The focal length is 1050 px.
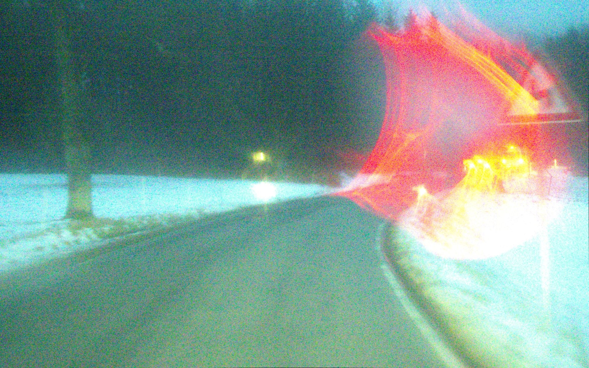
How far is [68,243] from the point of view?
23.9m

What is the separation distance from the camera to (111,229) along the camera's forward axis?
2784cm

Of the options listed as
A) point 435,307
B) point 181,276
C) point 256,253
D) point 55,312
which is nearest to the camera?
point 55,312

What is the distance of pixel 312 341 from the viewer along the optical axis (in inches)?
373

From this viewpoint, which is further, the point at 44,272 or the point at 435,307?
the point at 44,272

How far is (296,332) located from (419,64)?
2833 millimetres

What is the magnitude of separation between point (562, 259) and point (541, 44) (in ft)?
33.3

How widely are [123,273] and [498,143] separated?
7.88 meters

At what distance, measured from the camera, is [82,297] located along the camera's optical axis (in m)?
12.8

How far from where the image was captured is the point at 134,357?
837 cm

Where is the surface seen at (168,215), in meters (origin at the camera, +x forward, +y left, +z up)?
(35.52, 4.18, -1.17)

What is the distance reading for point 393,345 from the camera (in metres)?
9.39

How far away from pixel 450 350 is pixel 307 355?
1330 millimetres

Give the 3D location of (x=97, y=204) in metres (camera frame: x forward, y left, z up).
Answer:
(29.78, 5.54, -0.68)

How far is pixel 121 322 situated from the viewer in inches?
421

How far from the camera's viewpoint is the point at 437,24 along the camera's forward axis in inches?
395

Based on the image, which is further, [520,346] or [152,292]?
[152,292]

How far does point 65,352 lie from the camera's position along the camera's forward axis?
8.92 m

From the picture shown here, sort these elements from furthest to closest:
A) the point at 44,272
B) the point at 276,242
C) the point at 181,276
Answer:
the point at 276,242 → the point at 44,272 → the point at 181,276

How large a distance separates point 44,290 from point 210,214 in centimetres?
1963

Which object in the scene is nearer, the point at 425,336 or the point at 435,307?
the point at 425,336

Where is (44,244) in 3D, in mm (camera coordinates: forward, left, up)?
(22705, 5364, -1374)

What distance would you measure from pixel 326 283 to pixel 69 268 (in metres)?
5.91
